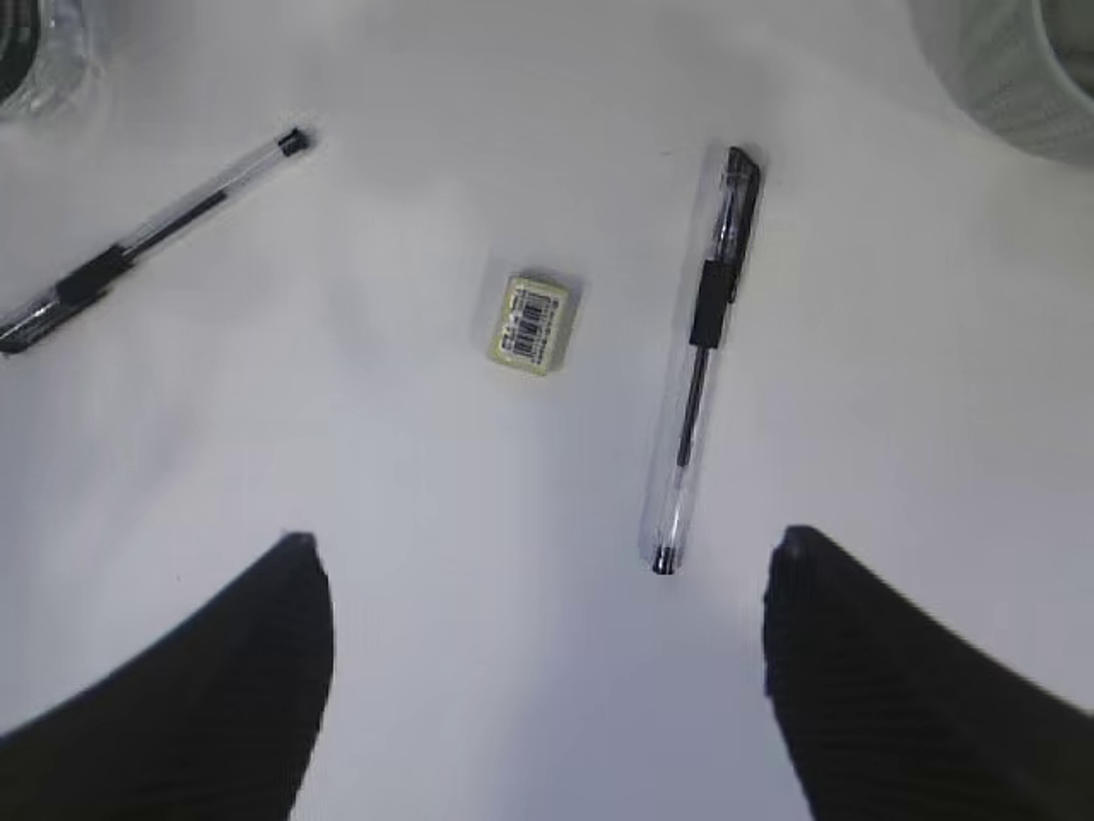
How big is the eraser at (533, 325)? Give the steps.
True size ≈ 3.5 cm
Edge pixels: (522, 369), (547, 277)
Size in pixels = √((547 - 522)² + (369 - 277)²) = 95 px
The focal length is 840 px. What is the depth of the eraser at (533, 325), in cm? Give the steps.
Depth = focal length × true size / size in pixels = 840 × 3.5 / 95 = 30.9 cm
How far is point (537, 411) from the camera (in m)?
0.310
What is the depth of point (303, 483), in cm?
32.6
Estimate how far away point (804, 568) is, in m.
0.102
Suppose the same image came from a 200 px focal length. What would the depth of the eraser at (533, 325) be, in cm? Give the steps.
Depth = focal length × true size / size in pixels = 200 × 3.5 / 95 = 7.4 cm
